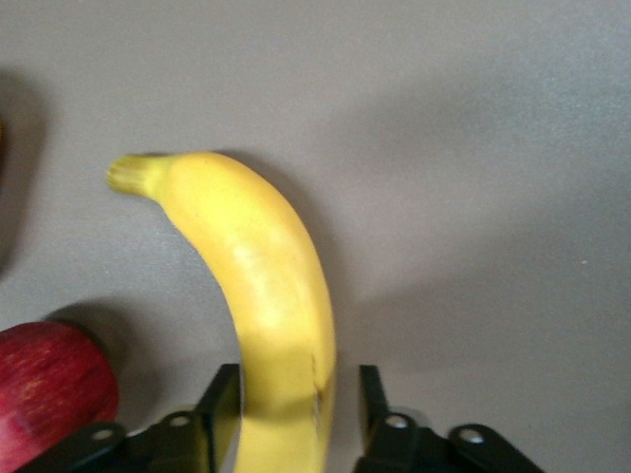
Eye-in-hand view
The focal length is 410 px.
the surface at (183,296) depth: 19.0 cm
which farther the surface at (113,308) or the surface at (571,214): the surface at (113,308)
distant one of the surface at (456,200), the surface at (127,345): the surface at (127,345)
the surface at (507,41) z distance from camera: 15.7 cm
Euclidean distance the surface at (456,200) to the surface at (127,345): 16.5 cm
